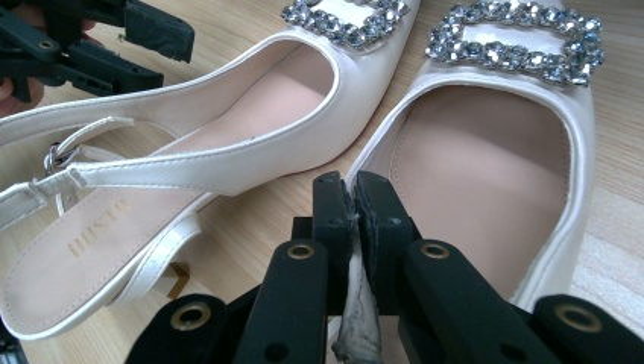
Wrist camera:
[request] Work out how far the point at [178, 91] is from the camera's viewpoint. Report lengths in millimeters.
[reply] About 161mm
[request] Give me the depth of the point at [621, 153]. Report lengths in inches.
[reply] About 5.1in
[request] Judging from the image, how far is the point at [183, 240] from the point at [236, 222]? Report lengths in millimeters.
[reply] About 55mm
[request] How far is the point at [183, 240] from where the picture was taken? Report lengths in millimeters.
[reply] About 131mm
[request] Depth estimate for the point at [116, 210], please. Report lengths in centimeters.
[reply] About 14.0cm
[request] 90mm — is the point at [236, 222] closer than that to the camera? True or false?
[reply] False
